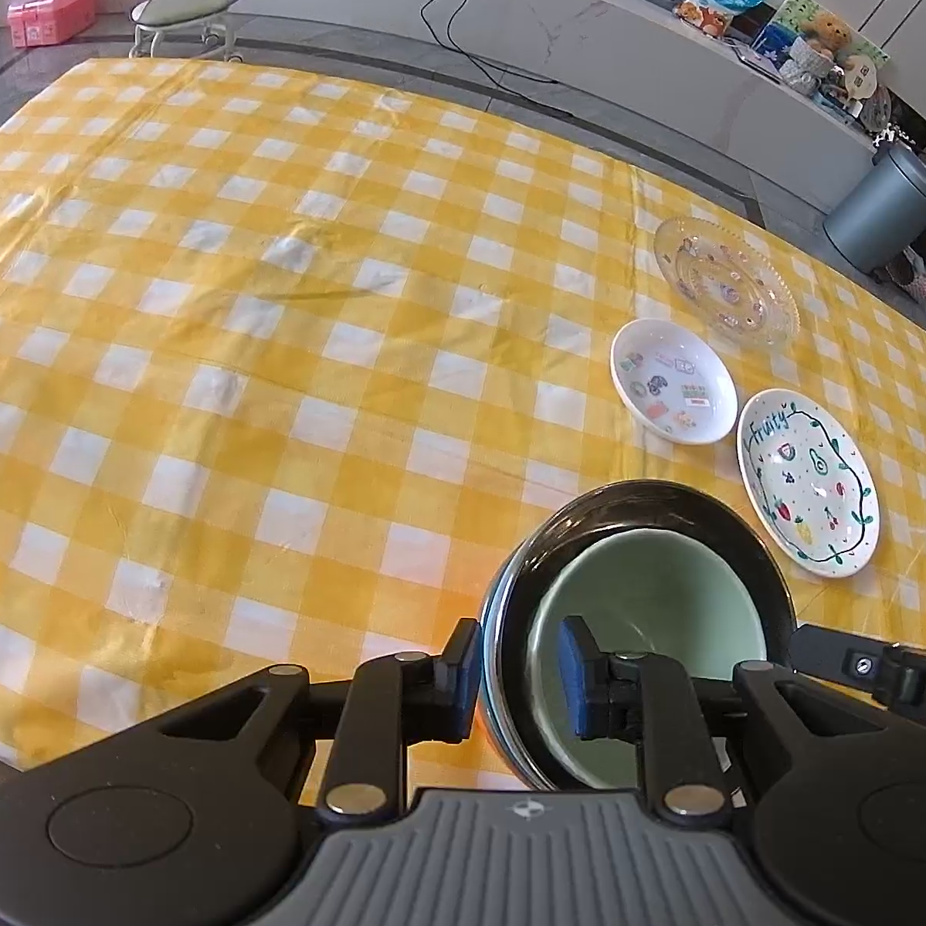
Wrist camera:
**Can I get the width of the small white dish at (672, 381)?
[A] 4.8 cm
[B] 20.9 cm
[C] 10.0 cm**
[C] 10.0 cm

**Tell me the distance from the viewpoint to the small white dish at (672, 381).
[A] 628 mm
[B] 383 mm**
[B] 383 mm

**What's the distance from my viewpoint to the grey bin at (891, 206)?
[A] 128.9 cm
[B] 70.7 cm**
[A] 128.9 cm

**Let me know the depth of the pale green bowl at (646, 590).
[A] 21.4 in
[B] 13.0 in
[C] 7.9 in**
[C] 7.9 in

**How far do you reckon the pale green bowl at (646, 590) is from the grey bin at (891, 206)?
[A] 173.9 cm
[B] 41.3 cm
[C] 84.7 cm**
[A] 173.9 cm

